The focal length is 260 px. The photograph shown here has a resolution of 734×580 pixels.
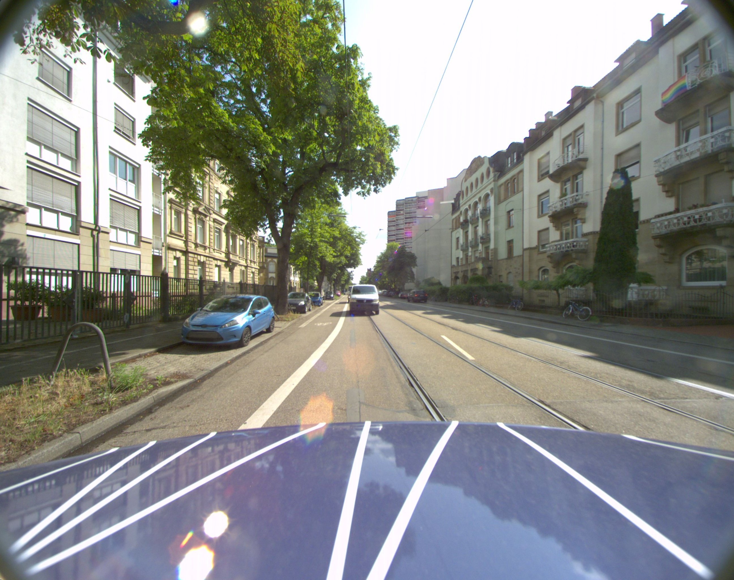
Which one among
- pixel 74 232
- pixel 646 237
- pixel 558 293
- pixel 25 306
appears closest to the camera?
pixel 25 306

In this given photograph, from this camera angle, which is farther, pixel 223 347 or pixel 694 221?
pixel 694 221

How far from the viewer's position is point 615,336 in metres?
9.71

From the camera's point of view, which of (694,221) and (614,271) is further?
(694,221)

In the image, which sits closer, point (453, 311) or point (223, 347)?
point (223, 347)

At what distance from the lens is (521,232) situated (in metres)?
27.6

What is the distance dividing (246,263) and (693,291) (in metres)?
38.8

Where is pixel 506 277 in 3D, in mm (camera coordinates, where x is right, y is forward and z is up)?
(16245, 30310, 1814)

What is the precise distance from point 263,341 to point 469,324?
30.1 feet

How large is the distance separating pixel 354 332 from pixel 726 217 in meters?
18.6

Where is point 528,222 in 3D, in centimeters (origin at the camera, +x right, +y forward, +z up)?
(1628, 2624, 717)

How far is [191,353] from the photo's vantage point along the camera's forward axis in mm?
7097

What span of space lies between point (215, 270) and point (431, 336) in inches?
984

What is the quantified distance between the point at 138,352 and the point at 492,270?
33433 millimetres

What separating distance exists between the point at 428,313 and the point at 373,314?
154 inches

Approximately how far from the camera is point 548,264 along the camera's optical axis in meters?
24.0

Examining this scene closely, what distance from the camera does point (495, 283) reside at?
87.0 feet

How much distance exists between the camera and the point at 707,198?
12995 mm

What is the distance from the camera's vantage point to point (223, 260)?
90.8ft

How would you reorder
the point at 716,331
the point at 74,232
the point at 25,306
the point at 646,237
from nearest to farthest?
the point at 25,306
the point at 716,331
the point at 74,232
the point at 646,237

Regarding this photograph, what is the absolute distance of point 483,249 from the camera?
114 ft

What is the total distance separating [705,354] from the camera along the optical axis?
7123 millimetres

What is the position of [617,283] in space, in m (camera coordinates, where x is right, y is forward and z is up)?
(11.89, 12.32, 0.48)
